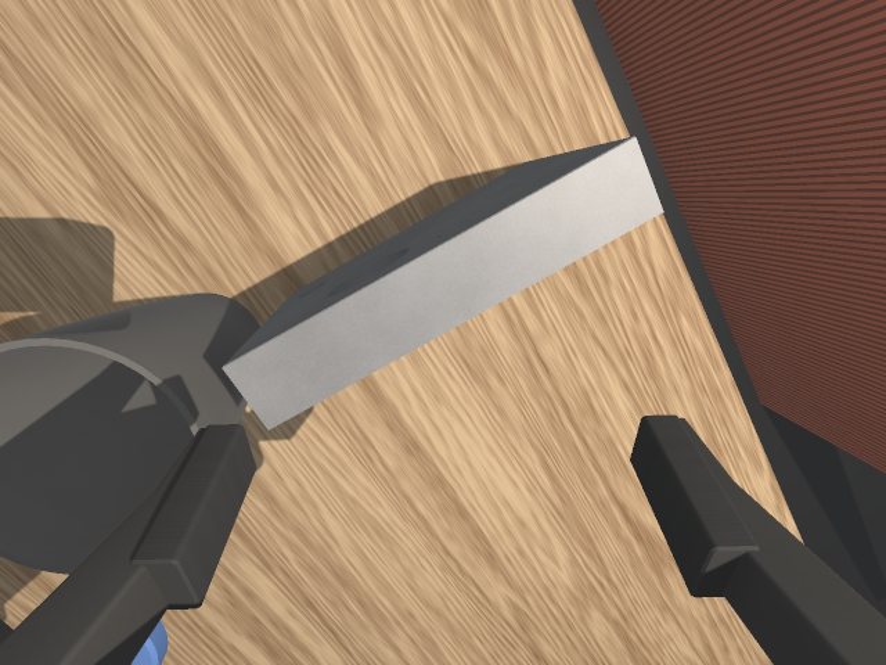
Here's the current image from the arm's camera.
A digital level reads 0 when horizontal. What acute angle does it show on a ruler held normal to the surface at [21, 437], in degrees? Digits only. 4
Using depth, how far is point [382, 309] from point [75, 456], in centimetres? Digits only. 17.8
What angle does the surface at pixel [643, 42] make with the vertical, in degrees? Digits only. 0
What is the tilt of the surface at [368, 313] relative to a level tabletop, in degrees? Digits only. 0
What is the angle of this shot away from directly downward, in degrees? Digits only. 17
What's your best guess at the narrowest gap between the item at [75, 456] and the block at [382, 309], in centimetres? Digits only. 1.7
